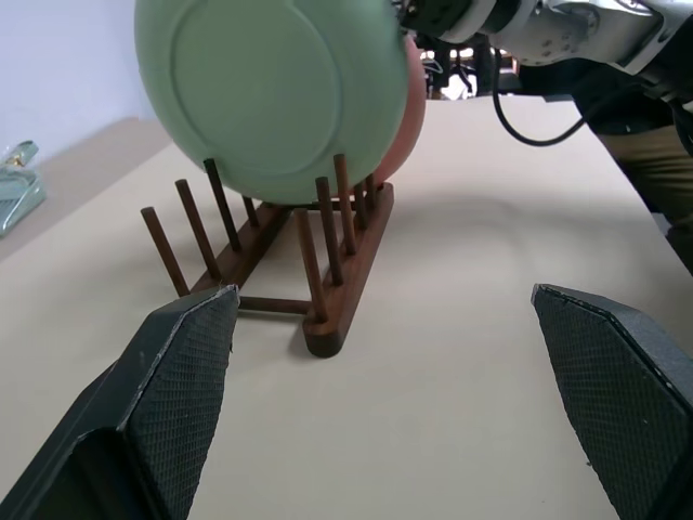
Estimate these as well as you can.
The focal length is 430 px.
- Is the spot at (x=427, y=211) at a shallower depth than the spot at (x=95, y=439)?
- nope
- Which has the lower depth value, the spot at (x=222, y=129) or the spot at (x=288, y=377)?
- the spot at (x=288, y=377)
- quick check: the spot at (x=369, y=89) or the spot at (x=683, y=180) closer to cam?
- the spot at (x=369, y=89)
